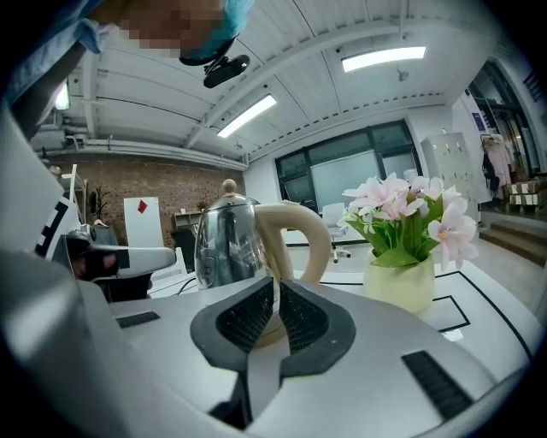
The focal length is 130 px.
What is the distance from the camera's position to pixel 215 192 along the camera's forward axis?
3183 mm

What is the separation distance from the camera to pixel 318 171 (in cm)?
315.8

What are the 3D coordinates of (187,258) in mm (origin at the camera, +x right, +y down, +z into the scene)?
(-1292, 657, 1655)

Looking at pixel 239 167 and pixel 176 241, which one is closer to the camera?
pixel 176 241

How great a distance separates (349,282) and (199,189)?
3.33 meters

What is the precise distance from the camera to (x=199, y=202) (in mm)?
2783

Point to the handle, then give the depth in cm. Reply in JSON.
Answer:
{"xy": [295, 234], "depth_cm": 350.4}

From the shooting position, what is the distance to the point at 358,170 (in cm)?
264.8

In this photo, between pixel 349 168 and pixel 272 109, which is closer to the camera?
pixel 272 109

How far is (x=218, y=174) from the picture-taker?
331.6cm

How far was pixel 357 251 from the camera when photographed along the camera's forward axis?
2.14 m

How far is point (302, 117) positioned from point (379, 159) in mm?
1968

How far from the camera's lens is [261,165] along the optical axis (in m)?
3.74

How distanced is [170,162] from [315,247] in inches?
131.88

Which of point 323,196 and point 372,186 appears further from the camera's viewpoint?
point 323,196

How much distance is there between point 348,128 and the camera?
2.52 metres

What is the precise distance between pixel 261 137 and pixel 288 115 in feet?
3.08

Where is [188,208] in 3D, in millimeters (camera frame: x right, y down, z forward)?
(-1898, -137, 2542)
